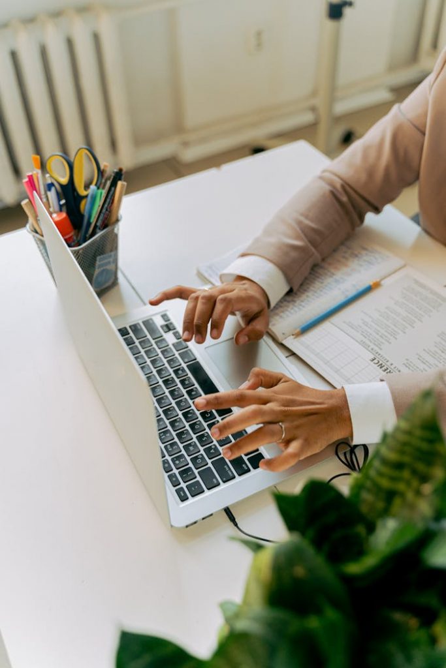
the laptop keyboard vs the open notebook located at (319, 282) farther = The open notebook.
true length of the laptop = 370 millimeters.
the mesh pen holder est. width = 84 millimeters.
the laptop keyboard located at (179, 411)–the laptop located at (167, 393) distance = 31 millimeters.
